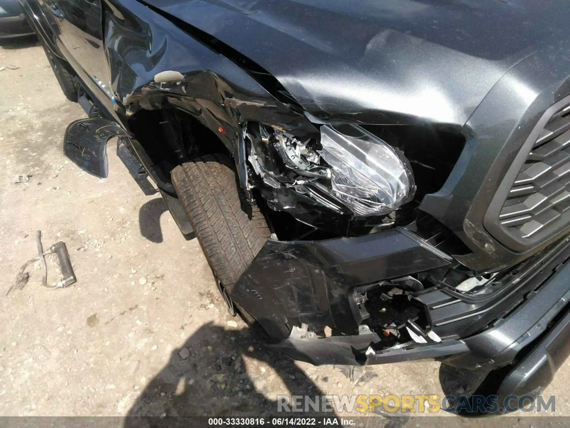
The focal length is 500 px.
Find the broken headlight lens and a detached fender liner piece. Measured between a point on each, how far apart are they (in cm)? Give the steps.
Broken headlight lens: pixel (365, 171), depth ≈ 151.5 cm
Detached fender liner piece: pixel (90, 144), depth ≈ 201.7 cm
Difference across the image ≈ 103.5 cm
Depth difference = 201.7 - 151.5 = 50.2 cm
Distance = sqrt(difference across the image^2 + depth difference^2) = sqrt(103.5^2 + 50.2^2) = 115.0 cm
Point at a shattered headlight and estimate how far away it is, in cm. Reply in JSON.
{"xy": [331, 171], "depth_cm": 156.7}
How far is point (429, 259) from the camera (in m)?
1.539
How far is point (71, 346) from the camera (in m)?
2.419
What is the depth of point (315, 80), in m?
1.522
